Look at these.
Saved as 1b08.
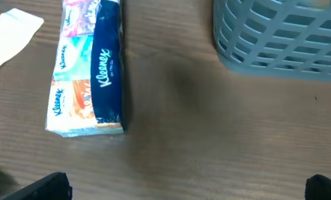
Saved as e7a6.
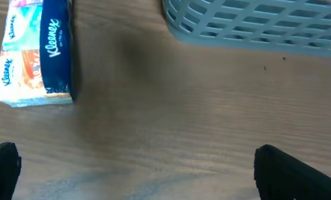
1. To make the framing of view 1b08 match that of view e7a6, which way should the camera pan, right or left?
Right.
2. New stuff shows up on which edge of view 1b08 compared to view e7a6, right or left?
Left.
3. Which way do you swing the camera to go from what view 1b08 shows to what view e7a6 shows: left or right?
Right.
